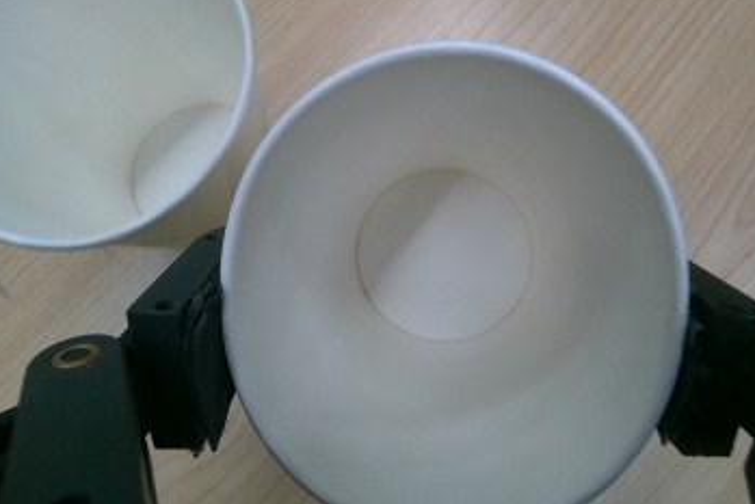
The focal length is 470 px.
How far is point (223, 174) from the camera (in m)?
0.088
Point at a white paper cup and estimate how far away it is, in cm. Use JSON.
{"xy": [457, 271], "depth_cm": 13.6}
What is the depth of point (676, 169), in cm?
17.2
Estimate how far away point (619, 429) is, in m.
0.074
